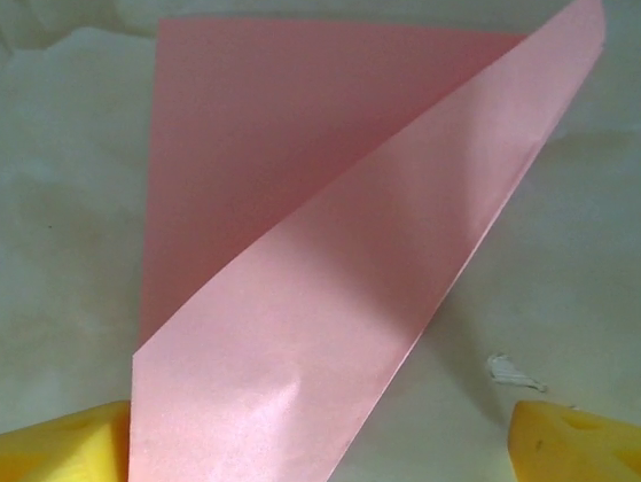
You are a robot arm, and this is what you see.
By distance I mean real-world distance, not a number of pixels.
Between the point at <384, 370> and the point at <251, 214>, the distance is 1.7 in.
The Euclidean distance from the point at <94, 30> to the point at <184, 436> measures 3.5 in.
The real-world distance between the point at <499, 140> and the point at <295, 452> is approximately 3.1 in.
